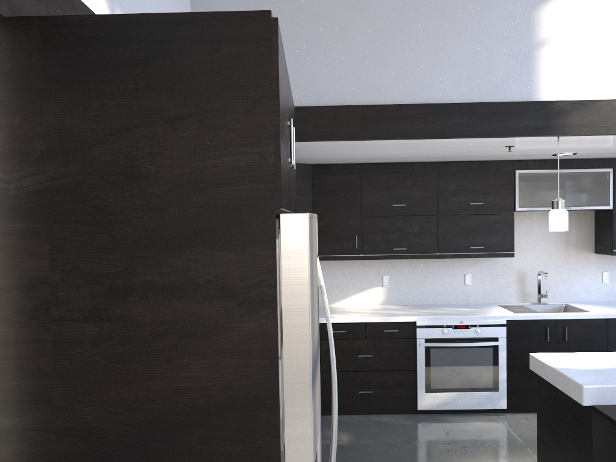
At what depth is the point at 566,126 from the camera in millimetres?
2977

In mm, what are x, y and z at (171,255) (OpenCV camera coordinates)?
(-287, 34, 1125)

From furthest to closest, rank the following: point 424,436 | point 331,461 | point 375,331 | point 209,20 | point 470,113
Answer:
point 375,331 → point 424,436 → point 470,113 → point 331,461 → point 209,20

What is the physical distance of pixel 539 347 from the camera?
471 centimetres

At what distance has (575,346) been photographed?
470cm

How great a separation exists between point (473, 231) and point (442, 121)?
226 centimetres

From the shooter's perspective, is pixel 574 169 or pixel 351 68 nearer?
pixel 351 68

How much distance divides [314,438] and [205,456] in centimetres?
24

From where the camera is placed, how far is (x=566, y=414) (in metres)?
2.74

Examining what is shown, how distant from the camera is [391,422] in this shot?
4.59 m

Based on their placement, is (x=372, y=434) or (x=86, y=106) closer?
(x=86, y=106)

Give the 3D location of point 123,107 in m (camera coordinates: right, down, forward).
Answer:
(-0.39, -0.27, 1.12)

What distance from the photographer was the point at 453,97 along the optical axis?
3.01 metres

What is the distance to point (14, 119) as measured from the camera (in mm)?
1120

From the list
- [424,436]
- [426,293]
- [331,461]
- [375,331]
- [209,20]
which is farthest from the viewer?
[426,293]

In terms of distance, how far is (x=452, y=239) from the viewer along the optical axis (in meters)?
5.02

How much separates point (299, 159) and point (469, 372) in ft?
7.85

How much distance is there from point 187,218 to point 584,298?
5.24 metres

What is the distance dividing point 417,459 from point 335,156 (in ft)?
8.01

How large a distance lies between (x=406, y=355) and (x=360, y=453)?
1051 mm

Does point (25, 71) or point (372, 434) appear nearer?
point (25, 71)

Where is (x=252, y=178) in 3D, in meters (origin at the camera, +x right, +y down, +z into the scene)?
(-0.12, -0.13, 1.12)

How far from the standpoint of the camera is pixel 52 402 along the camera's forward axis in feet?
3.74
